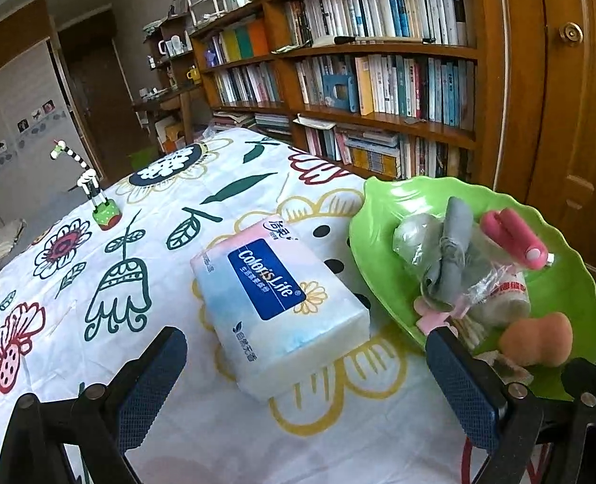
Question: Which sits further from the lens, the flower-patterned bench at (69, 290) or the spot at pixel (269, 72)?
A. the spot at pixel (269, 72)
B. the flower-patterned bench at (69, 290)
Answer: A

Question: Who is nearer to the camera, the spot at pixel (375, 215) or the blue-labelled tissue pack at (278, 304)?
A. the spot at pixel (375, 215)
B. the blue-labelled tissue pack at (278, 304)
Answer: B

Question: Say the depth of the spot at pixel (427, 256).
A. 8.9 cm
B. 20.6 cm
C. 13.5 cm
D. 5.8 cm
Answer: B

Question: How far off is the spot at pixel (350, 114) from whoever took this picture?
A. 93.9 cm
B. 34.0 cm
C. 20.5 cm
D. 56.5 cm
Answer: A

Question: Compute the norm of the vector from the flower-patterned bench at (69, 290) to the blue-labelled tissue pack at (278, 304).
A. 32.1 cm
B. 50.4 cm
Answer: A

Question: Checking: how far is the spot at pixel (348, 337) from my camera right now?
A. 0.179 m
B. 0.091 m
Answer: A

